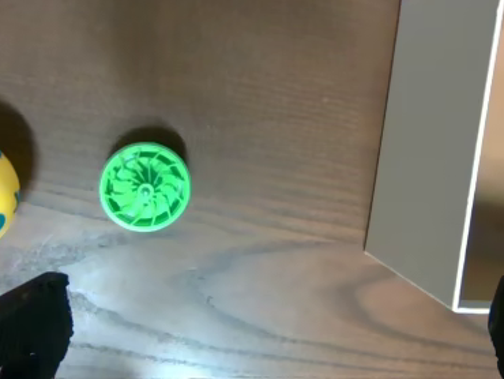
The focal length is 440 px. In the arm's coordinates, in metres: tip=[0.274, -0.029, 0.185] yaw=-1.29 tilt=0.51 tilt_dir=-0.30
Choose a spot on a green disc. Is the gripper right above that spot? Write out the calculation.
Green disc: at (145, 173)
Going straight down, the gripper lands at: (187, 189)
Offset right in the image ≈ -0.024 m
Offset up in the image ≈ 0.010 m
Image right, in the arm's axes = (cos(yaw), sin(yaw)) = (cos(-1.29), sin(-1.29)) = (0.277, -0.961)
Image up, in the arm's axes = (-sin(yaw), cos(yaw)) = (0.961, 0.277)
Move = offset right · image right + offset up · image up = -0.024 · (0.277, -0.961) + 0.010 · (0.961, 0.277) = (0.003, 0.026) m
Target = tip + move = (0.274, -0.029) + (0.003, 0.026) = (0.277, -0.003) m
Distance to move = √(0.003² + 0.026²) = 0.026 m
Lined up (within 0.02 m)? 0.026 ≥ 0.02, so no
